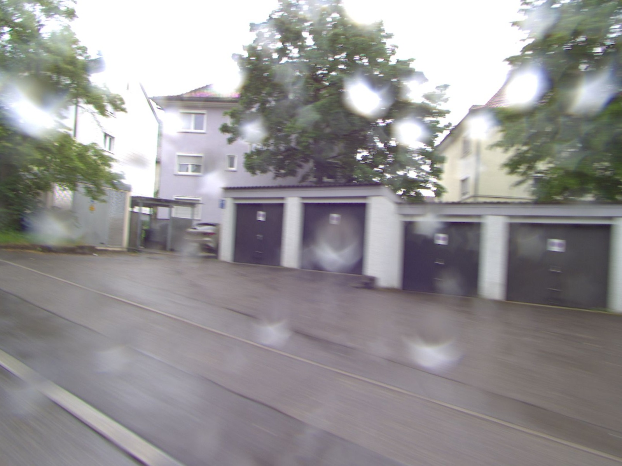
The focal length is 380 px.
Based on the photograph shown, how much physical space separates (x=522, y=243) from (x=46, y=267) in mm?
11717

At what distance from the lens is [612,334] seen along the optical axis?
7.01m

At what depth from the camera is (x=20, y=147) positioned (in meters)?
10.4

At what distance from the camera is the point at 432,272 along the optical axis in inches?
460

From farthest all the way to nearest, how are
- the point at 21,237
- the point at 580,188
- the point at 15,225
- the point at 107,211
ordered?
the point at 107,211
the point at 580,188
the point at 15,225
the point at 21,237

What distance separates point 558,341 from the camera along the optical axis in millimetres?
6171

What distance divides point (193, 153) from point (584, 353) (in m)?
24.1

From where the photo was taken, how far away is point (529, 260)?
10402 millimetres

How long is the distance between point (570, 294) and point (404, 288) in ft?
14.4

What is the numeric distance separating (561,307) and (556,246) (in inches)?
61.0

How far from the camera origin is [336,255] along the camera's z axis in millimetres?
12094

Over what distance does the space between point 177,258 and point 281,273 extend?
5.43m

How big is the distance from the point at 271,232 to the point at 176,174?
1471 centimetres

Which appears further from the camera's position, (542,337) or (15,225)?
(15,225)

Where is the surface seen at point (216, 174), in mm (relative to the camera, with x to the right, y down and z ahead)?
(-6165, -3638, 25298)

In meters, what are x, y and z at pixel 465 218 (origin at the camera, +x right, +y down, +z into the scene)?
(4.54, -0.42, 11.19)

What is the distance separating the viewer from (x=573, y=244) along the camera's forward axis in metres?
9.90

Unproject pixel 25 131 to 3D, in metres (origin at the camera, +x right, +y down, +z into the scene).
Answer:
(-7.84, -2.69, 10.80)

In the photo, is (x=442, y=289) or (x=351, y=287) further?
(x=442, y=289)

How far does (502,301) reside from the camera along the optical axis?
10403 millimetres

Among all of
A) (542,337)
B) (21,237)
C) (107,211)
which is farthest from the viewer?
(107,211)

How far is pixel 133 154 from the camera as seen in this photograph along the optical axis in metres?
33.3

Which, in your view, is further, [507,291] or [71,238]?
[71,238]
